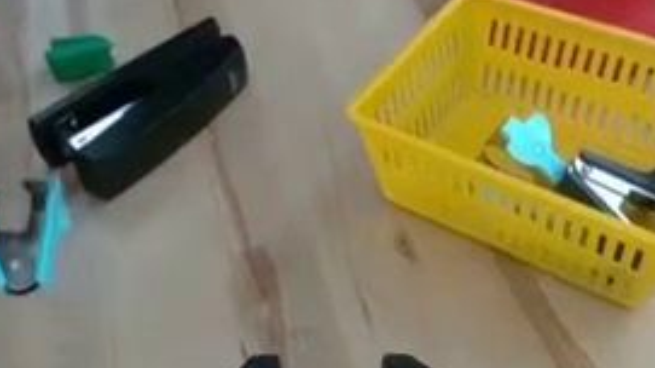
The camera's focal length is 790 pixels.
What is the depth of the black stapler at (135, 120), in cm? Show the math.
True span ≈ 11.6 cm
Edge pixels: (56, 166), (244, 58)
Span in the image = √((244 − 56)² + (166 − 58)²) = 217 px
Depth = focal length × true span ÷ span in the image = 790 × 11.6 ÷ 217 = 42.2 cm
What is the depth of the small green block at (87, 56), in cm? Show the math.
True span ≈ 3.6 cm
Edge pixels: (47, 62), (109, 54)
Span in the image = √((109 − 47)² + (62 − 54)²) = 63 px
Depth = focal length × true span ÷ span in the image = 790 × 3.6 ÷ 63 = 45.1 cm
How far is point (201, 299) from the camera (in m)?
0.356
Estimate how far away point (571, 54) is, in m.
0.372
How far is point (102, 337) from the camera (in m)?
0.349
